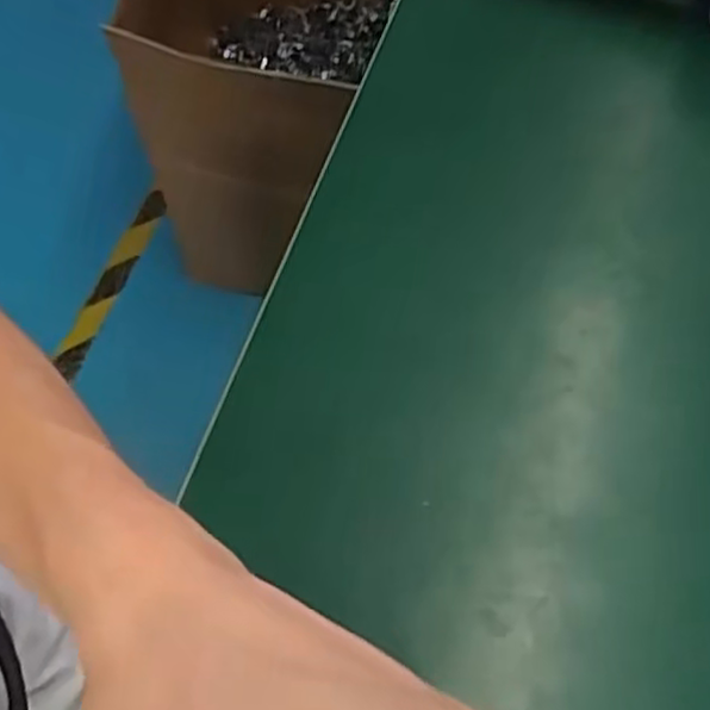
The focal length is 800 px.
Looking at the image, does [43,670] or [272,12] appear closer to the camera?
[43,670]

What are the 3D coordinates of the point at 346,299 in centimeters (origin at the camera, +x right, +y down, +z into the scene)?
(-0.7, -4.8, 70.2)

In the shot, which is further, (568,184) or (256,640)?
(568,184)

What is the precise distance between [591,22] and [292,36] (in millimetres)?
825

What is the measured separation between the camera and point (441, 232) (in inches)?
24.55

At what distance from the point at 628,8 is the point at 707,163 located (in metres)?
0.128

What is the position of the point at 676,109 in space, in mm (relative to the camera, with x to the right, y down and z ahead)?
(208, -159, 507)

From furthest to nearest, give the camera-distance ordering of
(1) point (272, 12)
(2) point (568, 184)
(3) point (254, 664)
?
1. (1) point (272, 12)
2. (2) point (568, 184)
3. (3) point (254, 664)

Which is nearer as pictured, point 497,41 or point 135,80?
point 497,41

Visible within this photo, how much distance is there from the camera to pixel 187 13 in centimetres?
131.1

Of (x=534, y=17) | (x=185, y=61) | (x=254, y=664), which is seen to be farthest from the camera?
(x=185, y=61)

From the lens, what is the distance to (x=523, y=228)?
0.604 m

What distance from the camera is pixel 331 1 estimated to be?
1225mm

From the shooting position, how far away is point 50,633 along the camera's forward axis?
1.307ft

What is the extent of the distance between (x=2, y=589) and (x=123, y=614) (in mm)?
274

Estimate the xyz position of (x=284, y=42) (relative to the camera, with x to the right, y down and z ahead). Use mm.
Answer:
(-104, -468, 1210)

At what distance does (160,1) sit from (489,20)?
38.40 inches

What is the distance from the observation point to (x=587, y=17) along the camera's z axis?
471mm

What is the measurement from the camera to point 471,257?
63.4 centimetres

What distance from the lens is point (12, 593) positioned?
0.412 meters

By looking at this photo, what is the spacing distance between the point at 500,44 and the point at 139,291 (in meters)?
0.939

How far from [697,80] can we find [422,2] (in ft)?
0.585

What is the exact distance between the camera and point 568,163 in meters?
0.554
